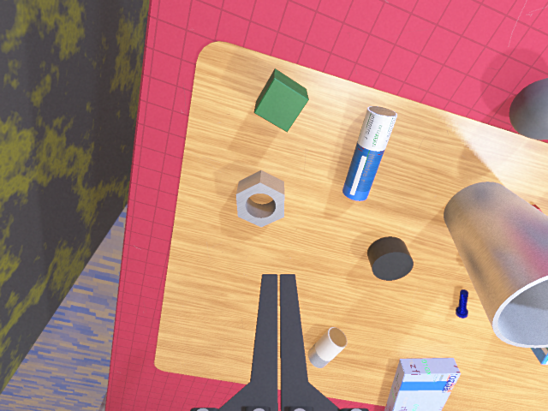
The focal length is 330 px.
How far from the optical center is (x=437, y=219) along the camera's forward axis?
0.295 meters

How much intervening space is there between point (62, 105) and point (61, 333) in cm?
164.3

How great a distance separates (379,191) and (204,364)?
339 mm

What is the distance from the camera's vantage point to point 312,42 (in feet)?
0.703

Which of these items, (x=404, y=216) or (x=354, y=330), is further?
(x=354, y=330)

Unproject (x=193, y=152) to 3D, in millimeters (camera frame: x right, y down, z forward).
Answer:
(-64, -42, 260)

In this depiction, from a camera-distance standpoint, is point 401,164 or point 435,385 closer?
point 401,164

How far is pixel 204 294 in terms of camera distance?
360 mm

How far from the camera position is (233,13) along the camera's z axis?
0.206 meters

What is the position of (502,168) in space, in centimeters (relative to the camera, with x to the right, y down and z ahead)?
(18.5, -3.0, 26.4)

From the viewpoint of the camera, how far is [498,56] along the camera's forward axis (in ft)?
0.713

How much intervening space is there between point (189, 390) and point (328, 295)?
0.291 m

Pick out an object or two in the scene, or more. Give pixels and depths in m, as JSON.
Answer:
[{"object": "bolt", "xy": [461, 305], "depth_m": 0.350}, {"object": "cylinder", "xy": [390, 259], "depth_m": 0.295}, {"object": "nut", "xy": [260, 210], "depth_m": 0.281}, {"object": "ball", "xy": [531, 110], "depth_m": 0.208}, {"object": "battery", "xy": [368, 151], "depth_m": 0.235}, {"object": "cup", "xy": [503, 259], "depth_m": 0.208}]

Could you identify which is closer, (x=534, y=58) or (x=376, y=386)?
(x=534, y=58)

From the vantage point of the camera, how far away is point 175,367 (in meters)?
0.452

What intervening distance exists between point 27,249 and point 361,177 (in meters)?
0.488

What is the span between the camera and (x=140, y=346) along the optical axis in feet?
1.396

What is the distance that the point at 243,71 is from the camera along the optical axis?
22.4 centimetres
